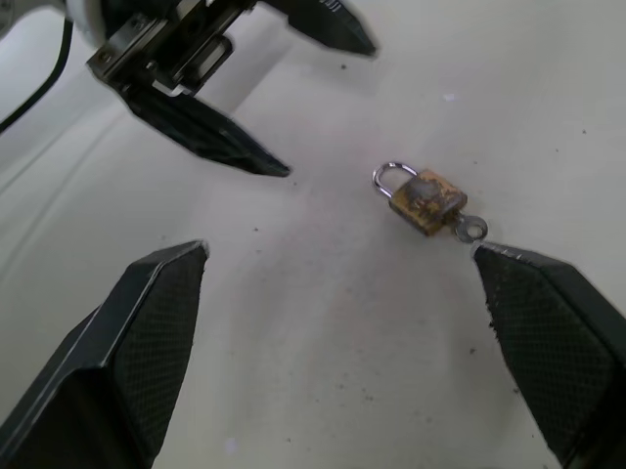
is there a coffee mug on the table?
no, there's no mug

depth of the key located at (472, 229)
Approximately 13.8 cm.

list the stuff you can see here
padlock, key, black gripper fingers, another gripper, cable, white surface

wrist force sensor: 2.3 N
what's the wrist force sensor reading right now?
the wrist force sensor reads 2.3 N.

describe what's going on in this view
a worn brass padlock with a key in it is lying on a white, speckled surface. dark gripper fingers poke in from the lower corners, and another black two-fingered gripper reaches in from the upper left.

